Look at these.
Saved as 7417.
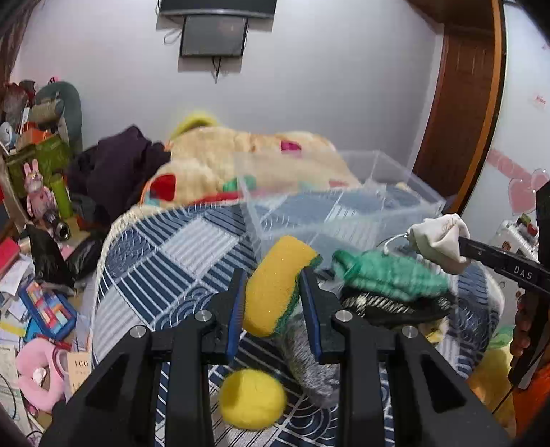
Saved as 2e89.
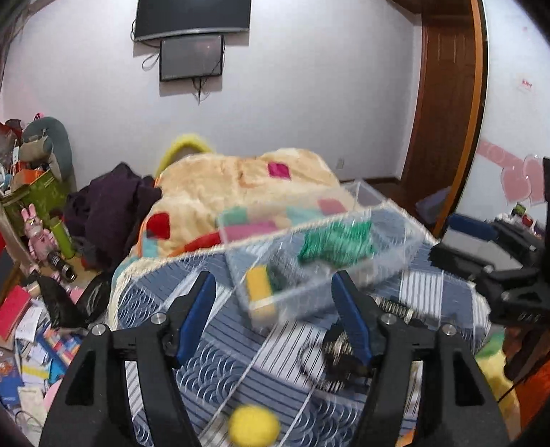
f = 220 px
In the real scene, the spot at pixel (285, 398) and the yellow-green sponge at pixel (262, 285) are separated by 13.4cm, point to point.
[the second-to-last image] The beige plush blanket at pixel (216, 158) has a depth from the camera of 65.1cm.
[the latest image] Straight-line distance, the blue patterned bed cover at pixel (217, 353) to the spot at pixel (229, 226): 17.8cm.
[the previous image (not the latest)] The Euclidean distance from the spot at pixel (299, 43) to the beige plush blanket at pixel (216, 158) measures 117.1cm.
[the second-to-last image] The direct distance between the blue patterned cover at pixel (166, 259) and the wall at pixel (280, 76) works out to 146.1cm.
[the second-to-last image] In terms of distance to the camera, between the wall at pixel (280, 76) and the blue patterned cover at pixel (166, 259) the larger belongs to the wall.
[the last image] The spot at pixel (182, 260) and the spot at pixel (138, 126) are 127.4cm apart.
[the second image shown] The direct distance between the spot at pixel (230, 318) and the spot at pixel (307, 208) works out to 20.7cm.
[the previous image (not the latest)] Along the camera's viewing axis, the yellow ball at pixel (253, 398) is 10.6cm out.
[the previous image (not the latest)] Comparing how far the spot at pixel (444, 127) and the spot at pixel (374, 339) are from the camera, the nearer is the spot at pixel (374, 339).
